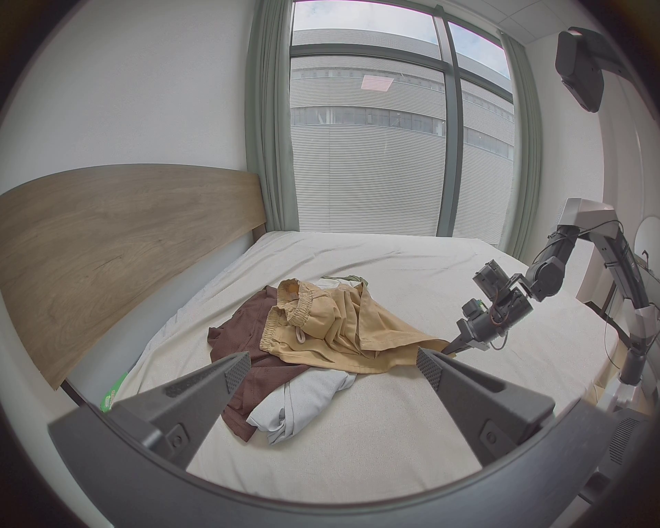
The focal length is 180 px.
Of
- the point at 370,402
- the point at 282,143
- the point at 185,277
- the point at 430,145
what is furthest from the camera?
the point at 430,145

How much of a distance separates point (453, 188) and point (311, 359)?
169.8 centimetres

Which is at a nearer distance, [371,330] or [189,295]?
[371,330]

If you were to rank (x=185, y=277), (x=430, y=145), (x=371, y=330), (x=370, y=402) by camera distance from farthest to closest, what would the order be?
(x=430, y=145) > (x=185, y=277) > (x=371, y=330) > (x=370, y=402)

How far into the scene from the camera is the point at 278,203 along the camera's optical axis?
4.322ft

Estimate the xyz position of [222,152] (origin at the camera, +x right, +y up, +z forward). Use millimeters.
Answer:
(-635, 655, 836)

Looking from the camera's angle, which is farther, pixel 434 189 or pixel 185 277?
pixel 434 189

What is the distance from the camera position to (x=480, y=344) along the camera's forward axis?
0.797 feet

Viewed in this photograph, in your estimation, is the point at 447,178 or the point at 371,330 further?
the point at 447,178

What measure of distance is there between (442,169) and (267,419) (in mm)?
1927

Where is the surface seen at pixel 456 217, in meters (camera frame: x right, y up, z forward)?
(1.166, 0.435, 1.412)

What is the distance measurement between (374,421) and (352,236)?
1174 mm

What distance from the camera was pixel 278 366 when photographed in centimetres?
29.2

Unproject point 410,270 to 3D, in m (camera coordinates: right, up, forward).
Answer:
(0.376, -0.027, 0.795)

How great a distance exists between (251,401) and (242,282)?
51.1 cm

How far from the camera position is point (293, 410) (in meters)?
0.226

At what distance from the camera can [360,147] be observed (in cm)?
129.2

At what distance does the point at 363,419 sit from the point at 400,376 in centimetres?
12.5

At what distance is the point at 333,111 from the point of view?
1172 mm

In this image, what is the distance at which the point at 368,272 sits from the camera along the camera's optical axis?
0.764 m

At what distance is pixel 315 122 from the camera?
47.53 inches

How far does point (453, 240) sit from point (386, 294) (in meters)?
1.154

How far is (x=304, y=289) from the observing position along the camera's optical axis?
1.341ft
